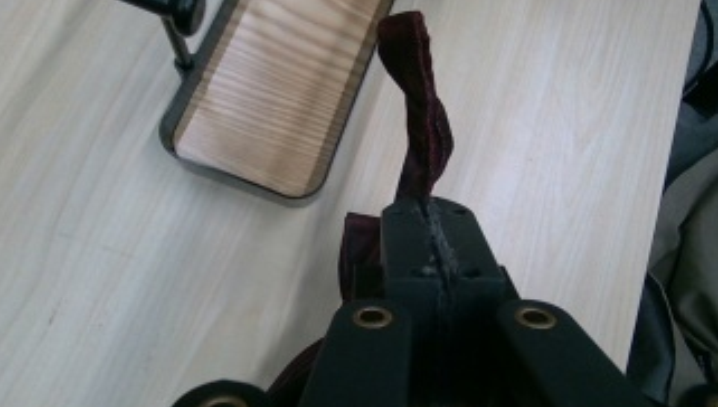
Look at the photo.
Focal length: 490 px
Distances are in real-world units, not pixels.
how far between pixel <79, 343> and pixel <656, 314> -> ~0.398 metres.
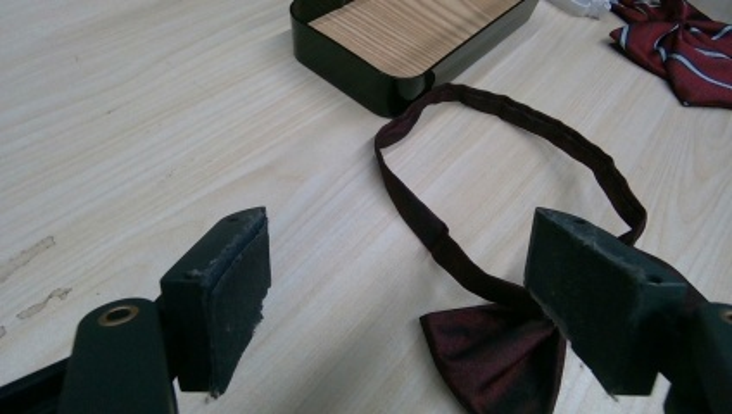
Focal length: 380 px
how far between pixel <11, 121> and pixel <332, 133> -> ~0.166 metres.
